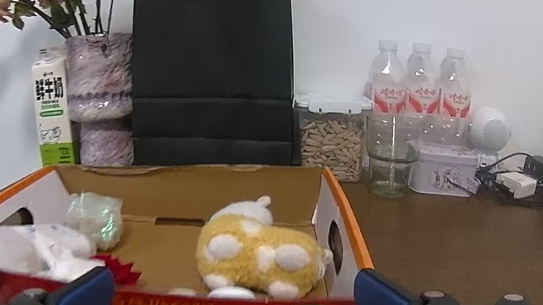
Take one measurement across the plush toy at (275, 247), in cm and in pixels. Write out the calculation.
Real span ~ 10.2 cm
Edges: (198, 236), (328, 255)
Apparent span = sqrt((328 - 198)**2 + (255 - 236)**2) = 131 px
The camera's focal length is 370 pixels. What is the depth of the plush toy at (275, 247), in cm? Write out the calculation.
Depth = focal length * real span / apparent span = 370 * 10.2 / 131 = 28.8 cm
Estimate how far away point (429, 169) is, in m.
0.486
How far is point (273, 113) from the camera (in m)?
0.525
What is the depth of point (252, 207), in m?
0.343
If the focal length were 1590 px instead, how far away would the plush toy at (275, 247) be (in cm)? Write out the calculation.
Depth = focal length * real span / apparent span = 1590 * 10.2 / 131 = 123.8 cm
